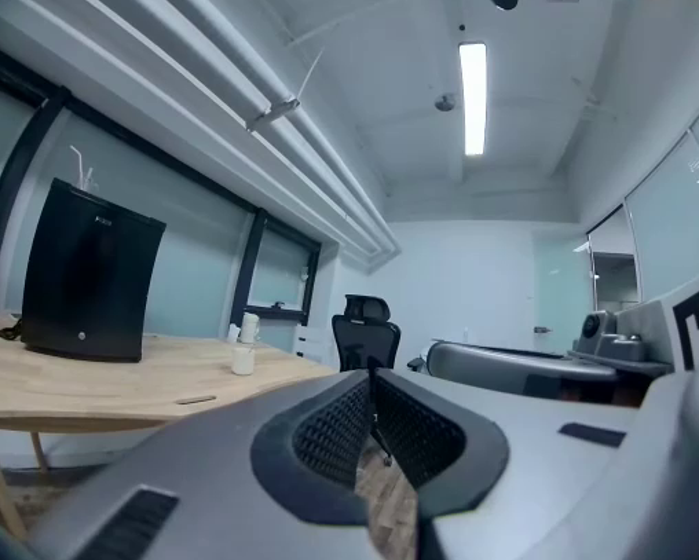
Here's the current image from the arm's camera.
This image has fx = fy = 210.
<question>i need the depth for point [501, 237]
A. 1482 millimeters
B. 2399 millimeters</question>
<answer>B</answer>
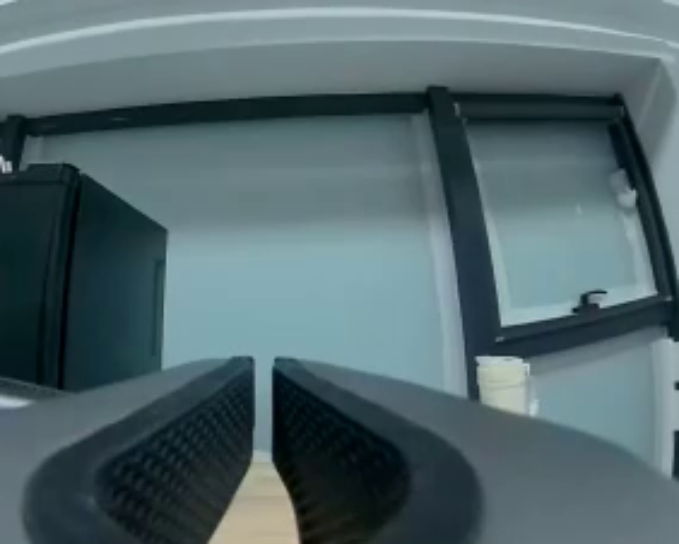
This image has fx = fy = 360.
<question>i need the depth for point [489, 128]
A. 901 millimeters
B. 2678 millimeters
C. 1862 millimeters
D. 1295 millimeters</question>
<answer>D</answer>
